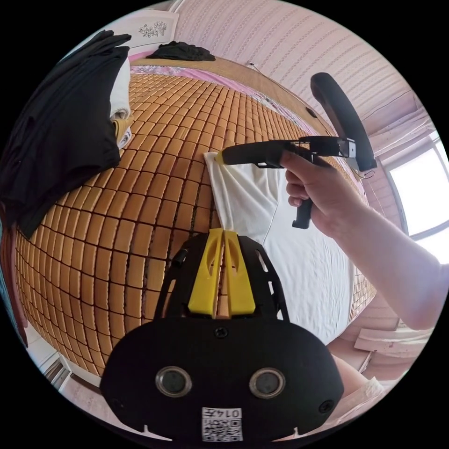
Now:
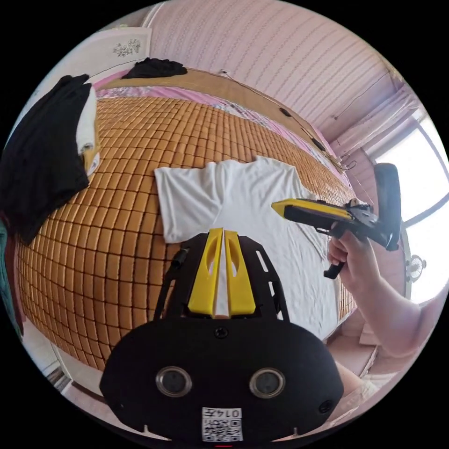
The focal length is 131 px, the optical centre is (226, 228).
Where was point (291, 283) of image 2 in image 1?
[322, 287]
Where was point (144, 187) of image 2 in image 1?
[192, 174]
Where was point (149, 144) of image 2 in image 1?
[193, 125]
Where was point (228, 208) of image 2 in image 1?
[279, 209]
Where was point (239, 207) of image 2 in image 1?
[288, 209]
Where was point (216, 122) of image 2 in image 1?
[257, 114]
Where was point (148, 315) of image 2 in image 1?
hidden
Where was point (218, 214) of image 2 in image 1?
[272, 215]
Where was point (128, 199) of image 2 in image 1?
[173, 186]
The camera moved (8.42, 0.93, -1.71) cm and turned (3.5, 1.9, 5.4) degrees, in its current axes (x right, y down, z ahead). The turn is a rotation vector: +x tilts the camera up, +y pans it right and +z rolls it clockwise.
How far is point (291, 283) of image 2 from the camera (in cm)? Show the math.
In image 1: (322, 287)
Lens distortion: too large to triangulate
Estimated depth ~ 25.6 cm
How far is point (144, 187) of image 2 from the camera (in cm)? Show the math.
In image 1: (192, 174)
Lens distortion: too large to triangulate
Estimated depth ~ 20.0 cm
